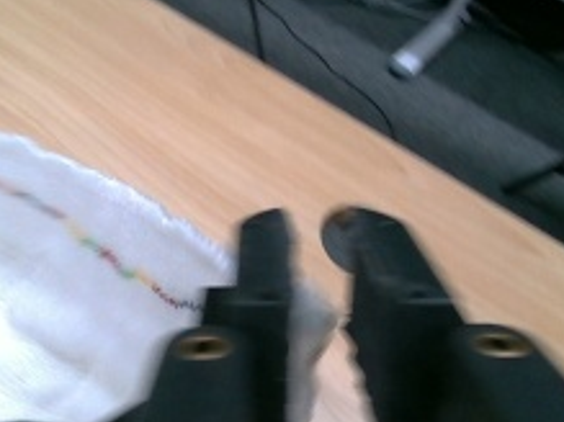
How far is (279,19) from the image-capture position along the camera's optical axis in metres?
1.636

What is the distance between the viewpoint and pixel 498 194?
1.413 meters

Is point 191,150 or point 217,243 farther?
point 191,150

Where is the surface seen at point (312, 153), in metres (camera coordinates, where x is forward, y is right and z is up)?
(0.328, 0.018, 0.034)

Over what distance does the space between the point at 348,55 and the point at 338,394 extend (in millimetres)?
1487

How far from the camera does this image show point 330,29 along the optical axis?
5.519 ft

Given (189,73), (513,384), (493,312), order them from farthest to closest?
(189,73)
(493,312)
(513,384)

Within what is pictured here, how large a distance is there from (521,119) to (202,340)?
1767mm

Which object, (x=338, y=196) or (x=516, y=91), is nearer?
(x=338, y=196)

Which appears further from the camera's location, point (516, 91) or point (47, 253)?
point (516, 91)

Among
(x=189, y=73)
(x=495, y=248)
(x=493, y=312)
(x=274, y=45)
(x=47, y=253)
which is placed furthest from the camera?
(x=274, y=45)

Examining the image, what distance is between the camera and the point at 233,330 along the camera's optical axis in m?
0.071

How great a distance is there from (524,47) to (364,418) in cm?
199.9

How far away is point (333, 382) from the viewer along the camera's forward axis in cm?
24.2

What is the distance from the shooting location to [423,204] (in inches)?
12.89

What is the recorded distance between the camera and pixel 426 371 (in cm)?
7.5

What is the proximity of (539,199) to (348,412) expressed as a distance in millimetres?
1317

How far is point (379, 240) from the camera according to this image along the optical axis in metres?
0.091

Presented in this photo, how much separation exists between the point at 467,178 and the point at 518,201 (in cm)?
13.4

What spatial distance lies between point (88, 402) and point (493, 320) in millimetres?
199

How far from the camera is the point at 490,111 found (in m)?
1.641

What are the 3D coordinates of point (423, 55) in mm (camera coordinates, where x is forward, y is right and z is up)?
(1674, 421, 463)

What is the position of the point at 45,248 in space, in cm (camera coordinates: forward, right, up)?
(21.4, -9.2, -1.5)
